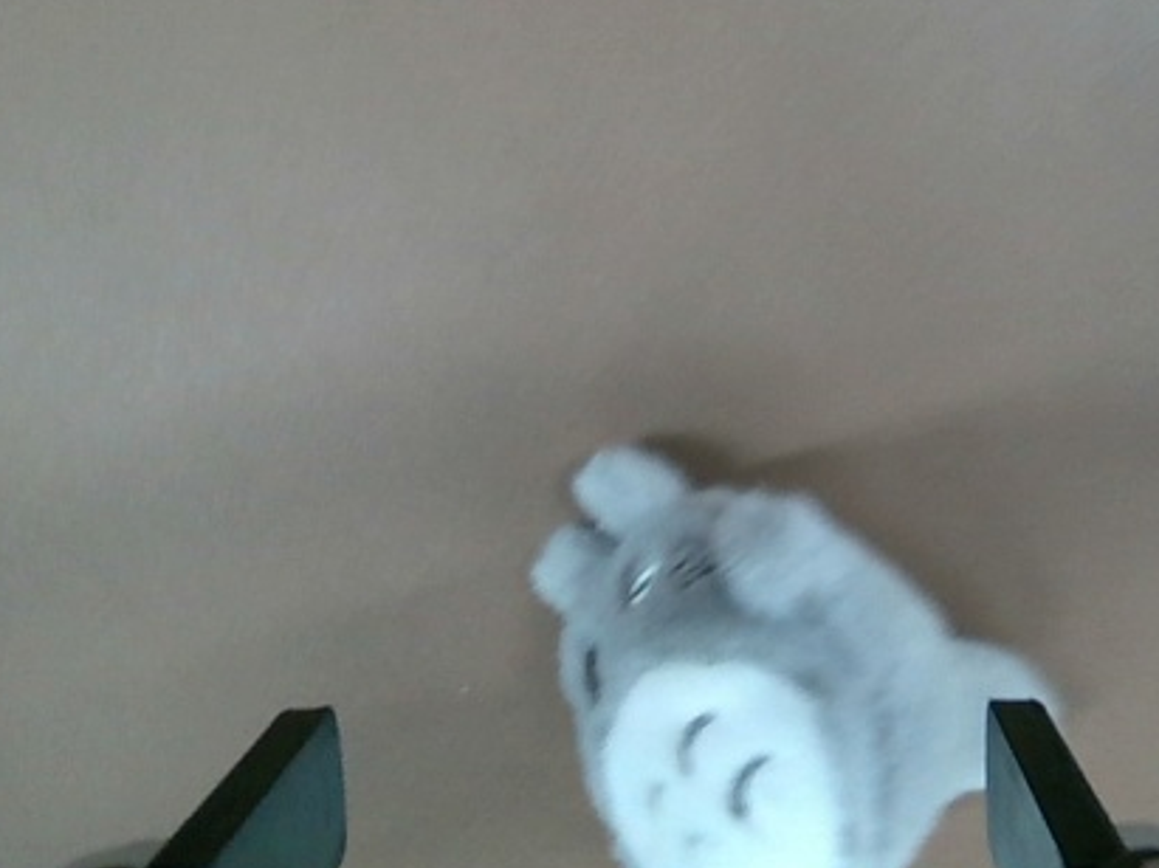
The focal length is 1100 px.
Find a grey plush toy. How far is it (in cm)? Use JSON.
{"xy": [734, 728], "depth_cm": 21.0}
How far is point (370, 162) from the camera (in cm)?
26.0
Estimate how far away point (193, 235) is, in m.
0.27
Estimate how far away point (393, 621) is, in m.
0.27
